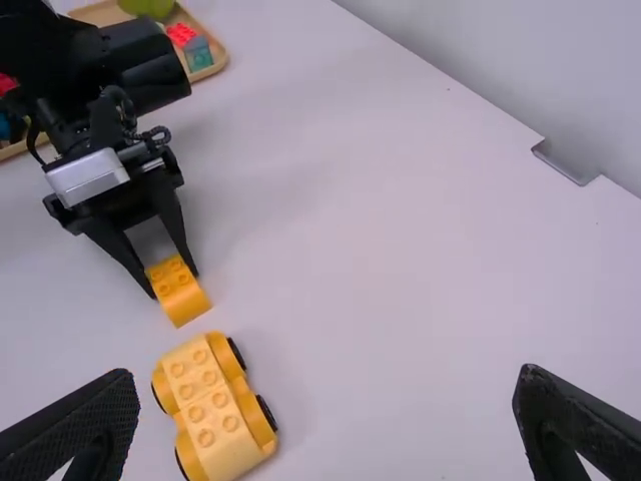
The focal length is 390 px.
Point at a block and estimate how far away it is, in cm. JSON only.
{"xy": [181, 296], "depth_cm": 30.7}
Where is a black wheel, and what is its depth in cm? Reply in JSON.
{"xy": [265, 410], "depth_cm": 25.7}
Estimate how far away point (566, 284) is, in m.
0.324
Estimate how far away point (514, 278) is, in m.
0.328
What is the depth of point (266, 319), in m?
0.315
